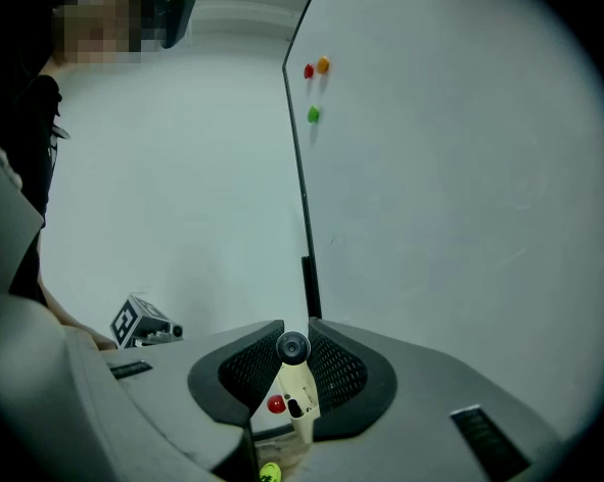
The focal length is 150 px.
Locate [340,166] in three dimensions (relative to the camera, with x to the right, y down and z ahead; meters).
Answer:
(0.046, -0.087, 0.168)

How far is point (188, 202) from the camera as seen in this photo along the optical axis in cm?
58.3

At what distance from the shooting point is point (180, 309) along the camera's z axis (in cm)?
52.5

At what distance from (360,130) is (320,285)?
229mm

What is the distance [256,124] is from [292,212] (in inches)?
22.30

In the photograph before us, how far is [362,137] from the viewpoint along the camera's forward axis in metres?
0.129

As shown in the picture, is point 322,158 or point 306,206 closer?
point 322,158

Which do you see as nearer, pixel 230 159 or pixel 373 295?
pixel 373 295

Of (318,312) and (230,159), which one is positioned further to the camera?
(230,159)

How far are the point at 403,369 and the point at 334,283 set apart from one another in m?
0.172

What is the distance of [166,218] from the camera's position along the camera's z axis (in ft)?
1.770

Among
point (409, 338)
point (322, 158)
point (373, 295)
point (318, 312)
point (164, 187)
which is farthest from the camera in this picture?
point (164, 187)

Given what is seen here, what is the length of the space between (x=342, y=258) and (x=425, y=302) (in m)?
0.108

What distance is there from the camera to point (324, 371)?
0.243 ft

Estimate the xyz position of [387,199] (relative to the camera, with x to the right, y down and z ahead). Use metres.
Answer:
(0.071, -0.034, 0.117)

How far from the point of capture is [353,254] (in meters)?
0.169

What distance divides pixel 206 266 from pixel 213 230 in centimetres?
15.7

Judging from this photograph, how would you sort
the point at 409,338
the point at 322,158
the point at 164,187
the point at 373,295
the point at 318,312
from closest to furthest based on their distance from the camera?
the point at 409,338 < the point at 373,295 < the point at 322,158 < the point at 318,312 < the point at 164,187

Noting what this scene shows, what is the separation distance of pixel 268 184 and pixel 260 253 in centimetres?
34.4

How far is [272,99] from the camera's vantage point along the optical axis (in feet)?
2.584

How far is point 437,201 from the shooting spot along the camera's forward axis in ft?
0.259

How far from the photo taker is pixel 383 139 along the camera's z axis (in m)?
0.107

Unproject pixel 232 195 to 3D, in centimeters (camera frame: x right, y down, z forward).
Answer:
(-32.1, -21.1, 66.1)
